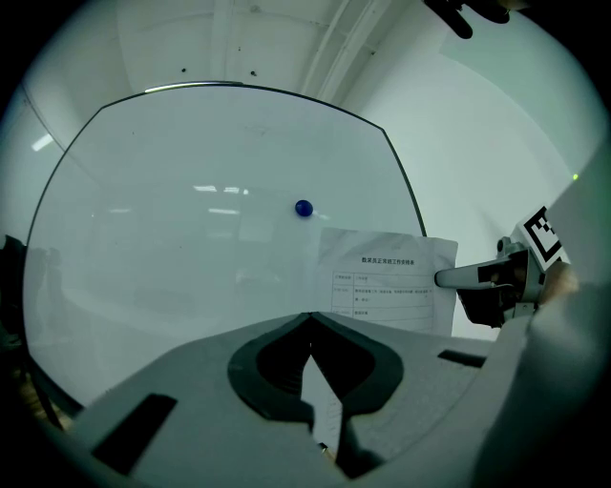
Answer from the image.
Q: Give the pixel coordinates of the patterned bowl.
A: no patterned bowl in view
